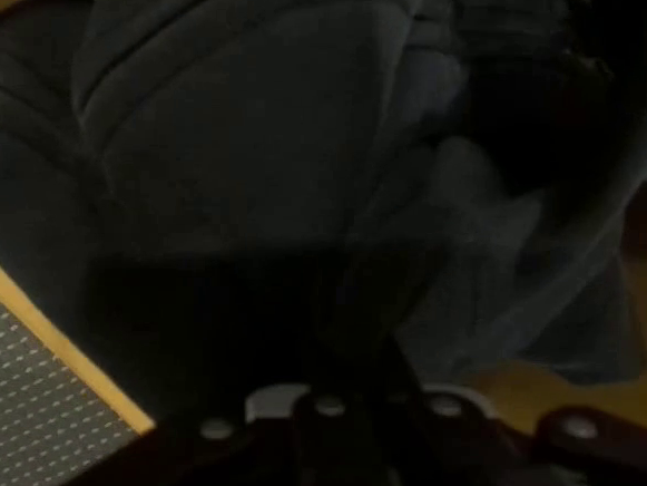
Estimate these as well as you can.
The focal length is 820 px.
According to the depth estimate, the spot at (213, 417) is 121 mm from the camera.
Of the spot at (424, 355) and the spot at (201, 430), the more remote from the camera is the spot at (424, 355).
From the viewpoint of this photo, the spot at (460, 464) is 115 mm away.
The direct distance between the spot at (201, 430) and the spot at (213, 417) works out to 4 mm.
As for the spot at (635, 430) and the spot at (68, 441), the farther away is the spot at (68, 441).
